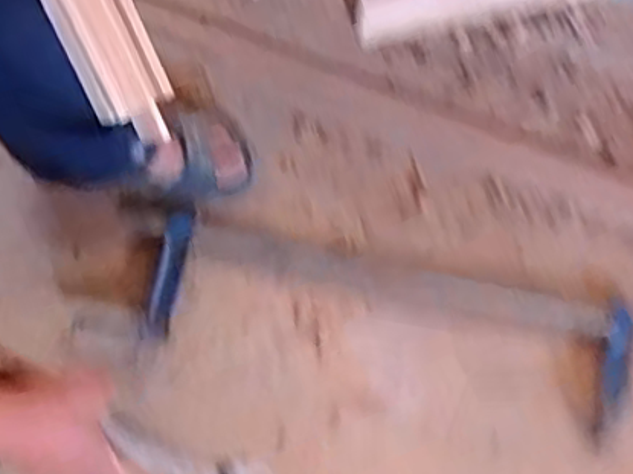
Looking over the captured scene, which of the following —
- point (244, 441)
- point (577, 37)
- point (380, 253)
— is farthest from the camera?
point (577, 37)

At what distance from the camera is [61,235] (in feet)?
3.48

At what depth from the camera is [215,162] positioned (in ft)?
3.48

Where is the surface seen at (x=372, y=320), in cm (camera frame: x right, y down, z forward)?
(6.5, 9.7, 102.6)

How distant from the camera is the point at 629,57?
3.897ft

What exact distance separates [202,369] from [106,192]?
250mm

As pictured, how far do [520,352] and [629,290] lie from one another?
0.510 ft

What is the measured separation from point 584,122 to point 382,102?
10.25 inches

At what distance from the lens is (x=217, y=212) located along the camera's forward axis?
1.05m

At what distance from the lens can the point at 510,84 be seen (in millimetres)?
1170

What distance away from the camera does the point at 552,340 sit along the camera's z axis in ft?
3.34

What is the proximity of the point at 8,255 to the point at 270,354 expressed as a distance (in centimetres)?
34.6

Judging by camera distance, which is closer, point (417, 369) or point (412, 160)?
point (417, 369)

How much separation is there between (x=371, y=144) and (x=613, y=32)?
370 mm

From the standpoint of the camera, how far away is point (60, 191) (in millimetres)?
1080

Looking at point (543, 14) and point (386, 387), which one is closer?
point (386, 387)

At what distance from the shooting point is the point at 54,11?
62.8 cm

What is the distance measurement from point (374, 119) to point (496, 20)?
0.23 meters

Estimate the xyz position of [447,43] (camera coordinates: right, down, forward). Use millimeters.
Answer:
(175, -259, 1190)

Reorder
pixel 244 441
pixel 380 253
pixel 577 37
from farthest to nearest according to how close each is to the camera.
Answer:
pixel 577 37
pixel 380 253
pixel 244 441

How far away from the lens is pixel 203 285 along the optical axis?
1.03 metres

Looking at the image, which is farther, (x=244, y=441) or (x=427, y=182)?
(x=427, y=182)

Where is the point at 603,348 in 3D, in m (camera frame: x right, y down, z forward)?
(0.325, 0.126, 1.013)
